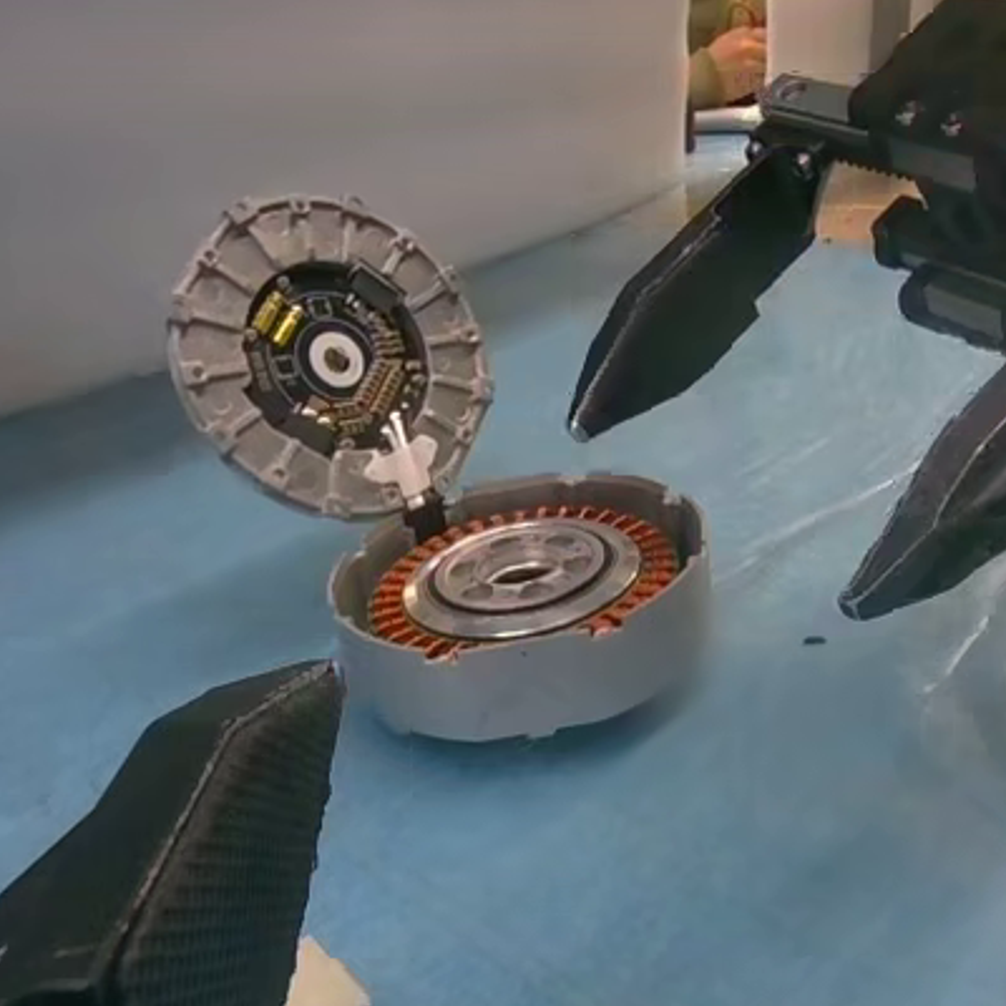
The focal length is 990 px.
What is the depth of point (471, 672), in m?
0.21
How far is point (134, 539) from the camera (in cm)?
36.8
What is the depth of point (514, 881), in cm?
19.8
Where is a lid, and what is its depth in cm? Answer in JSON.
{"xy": [323, 338], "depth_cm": 26.1}
